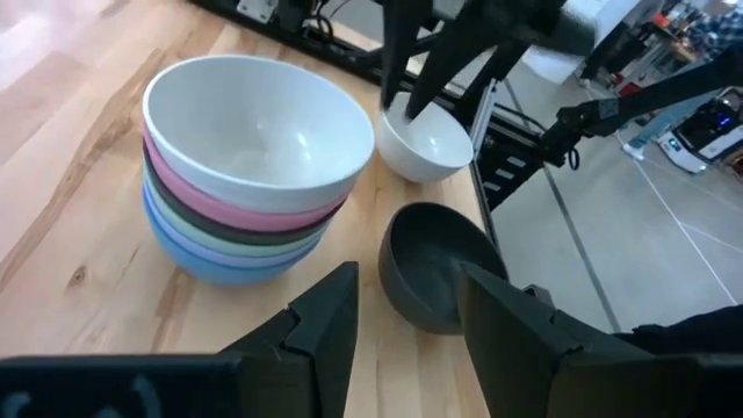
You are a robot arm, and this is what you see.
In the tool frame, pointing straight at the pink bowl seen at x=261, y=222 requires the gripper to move down.
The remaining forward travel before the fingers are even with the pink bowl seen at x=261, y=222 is 12.2 centimetres.
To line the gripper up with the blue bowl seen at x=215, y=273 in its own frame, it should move 12.6 centimetres left and 7.9 centimetres down.
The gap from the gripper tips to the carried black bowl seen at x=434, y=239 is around 34.5 centimetres.
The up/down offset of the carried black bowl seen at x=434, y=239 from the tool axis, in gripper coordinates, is 12.8 centimetres down.
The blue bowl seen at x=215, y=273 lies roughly 20.7 centimetres from the fingertips.
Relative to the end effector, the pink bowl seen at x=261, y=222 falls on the left.
